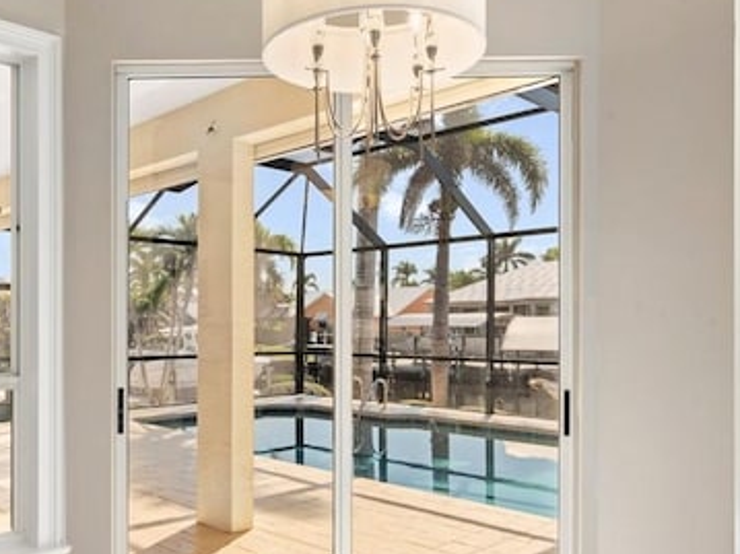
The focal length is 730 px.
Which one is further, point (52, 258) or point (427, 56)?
point (52, 258)

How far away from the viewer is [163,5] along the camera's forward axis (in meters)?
2.89

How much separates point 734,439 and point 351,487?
1406 millimetres

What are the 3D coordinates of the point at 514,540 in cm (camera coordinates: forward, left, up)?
(308, -59, -110)

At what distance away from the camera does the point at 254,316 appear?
2998 mm

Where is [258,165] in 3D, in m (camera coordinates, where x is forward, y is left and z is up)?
(3.05, 0.47, 0.47)

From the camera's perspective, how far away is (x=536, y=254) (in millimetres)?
3077

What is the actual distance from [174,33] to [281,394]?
1.53 m

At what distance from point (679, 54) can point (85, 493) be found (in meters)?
2.80

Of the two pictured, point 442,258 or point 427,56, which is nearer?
point 427,56

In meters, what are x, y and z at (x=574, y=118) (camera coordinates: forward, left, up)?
(3.08, -0.80, 0.63)

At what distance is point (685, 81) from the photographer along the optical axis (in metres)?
2.84

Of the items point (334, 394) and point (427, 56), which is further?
point (334, 394)

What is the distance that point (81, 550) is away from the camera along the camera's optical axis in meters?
2.75

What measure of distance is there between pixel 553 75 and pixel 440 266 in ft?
2.94

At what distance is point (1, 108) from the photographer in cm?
274

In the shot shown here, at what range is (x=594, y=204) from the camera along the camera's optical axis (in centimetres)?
301

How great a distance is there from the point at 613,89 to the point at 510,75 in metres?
0.39

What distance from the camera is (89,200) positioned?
2.81m

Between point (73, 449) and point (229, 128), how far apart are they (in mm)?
1470

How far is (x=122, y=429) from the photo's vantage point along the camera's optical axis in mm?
2819
